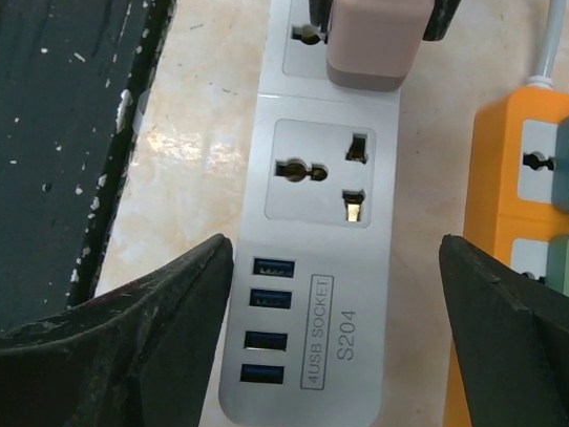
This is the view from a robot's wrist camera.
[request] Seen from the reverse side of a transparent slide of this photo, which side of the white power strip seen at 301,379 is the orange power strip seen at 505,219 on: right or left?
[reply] left
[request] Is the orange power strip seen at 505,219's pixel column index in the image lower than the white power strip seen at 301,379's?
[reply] no
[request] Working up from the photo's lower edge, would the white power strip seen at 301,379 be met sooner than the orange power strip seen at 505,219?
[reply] yes
